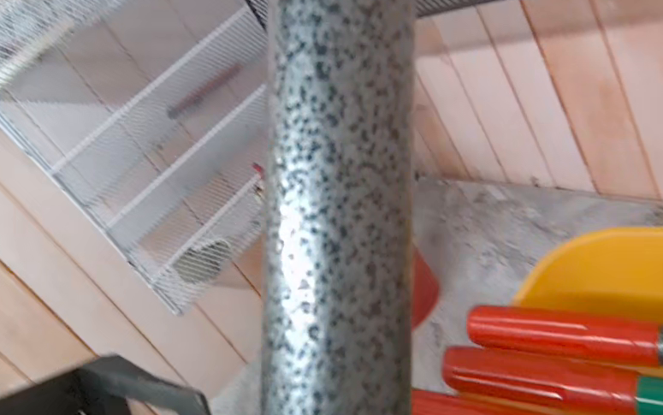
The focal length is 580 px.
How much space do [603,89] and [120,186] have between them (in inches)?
18.44

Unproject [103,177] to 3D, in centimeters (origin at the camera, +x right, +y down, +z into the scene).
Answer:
(-22.0, -2.7, 55.7)

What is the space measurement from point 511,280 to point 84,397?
401mm

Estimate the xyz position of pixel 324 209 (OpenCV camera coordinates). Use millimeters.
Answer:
(-1, 0, 76)

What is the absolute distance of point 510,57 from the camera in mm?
597

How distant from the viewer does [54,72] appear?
1.714 feet

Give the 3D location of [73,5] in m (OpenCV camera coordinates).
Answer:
(-0.225, -0.164, 0.507)

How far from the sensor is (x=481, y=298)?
54.7 centimetres

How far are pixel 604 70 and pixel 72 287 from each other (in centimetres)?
58.6

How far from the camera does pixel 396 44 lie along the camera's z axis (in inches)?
3.14

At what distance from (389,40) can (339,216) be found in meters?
0.02

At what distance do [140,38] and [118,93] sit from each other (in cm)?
5.7

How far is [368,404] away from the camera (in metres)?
0.07

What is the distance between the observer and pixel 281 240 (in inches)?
3.07

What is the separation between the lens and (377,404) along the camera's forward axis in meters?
0.07

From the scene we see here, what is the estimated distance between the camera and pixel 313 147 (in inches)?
3.04

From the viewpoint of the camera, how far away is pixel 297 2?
0.08 m
